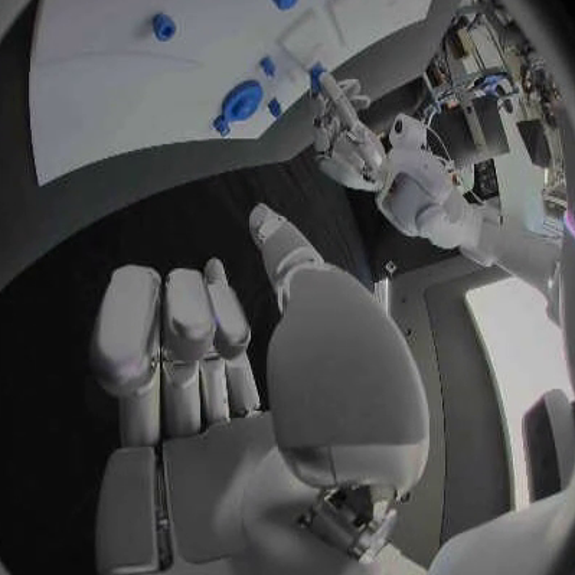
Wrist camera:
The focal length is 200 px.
The spot at pixel (365,228) is how far from the camera (cm)? Format: JSON
Answer: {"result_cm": 266}
What depth does the camera see the spot at pixel (130,143) at (cm)? Format: JSON
Answer: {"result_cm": 14}
Compute the depth of the spot at pixel (286,176) in camera coordinates. (Unit: cm) Format: JSON
Answer: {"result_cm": 138}
